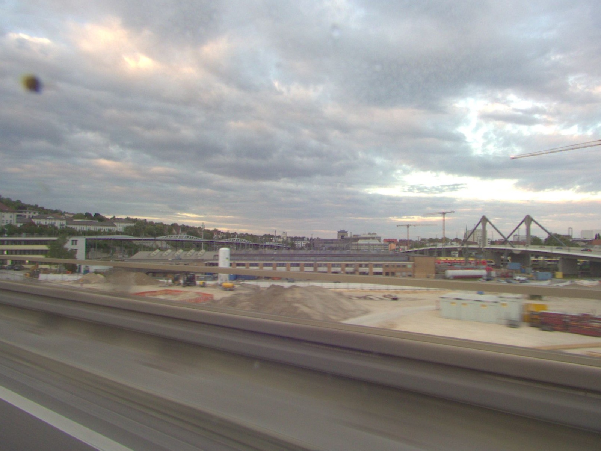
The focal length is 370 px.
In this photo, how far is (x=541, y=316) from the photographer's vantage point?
4398cm

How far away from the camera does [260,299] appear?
50.1m

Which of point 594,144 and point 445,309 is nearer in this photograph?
point 445,309

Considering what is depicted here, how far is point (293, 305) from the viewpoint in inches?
1788

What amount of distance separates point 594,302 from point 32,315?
99.5 meters

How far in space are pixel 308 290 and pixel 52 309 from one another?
46467 mm

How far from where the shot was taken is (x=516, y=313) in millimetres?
45412

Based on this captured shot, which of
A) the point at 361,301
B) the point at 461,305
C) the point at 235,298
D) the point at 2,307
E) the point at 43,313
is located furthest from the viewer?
the point at 361,301

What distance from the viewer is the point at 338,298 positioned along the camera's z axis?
53258 mm

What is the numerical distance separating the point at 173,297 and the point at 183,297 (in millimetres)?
2589

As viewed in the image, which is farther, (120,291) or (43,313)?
(43,313)

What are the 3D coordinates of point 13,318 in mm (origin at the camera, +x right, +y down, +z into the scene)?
(-4661, 1448, 6116)

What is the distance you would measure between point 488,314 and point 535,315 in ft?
17.2

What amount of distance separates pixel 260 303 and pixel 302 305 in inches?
262

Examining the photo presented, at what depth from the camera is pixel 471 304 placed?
48554mm

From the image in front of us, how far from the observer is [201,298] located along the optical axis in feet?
216

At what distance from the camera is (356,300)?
229 feet

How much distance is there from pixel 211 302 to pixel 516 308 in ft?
136

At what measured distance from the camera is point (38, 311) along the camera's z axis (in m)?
5.78

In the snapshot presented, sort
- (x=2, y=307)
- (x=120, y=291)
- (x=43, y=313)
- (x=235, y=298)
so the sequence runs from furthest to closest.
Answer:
(x=235, y=298)
(x=2, y=307)
(x=43, y=313)
(x=120, y=291)

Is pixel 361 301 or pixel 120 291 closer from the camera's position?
pixel 120 291

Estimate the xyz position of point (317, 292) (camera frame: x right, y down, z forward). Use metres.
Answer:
(2.50, 9.22, 52.17)

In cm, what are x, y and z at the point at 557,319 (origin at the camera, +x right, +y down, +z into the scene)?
(3046, 1069, 4267)
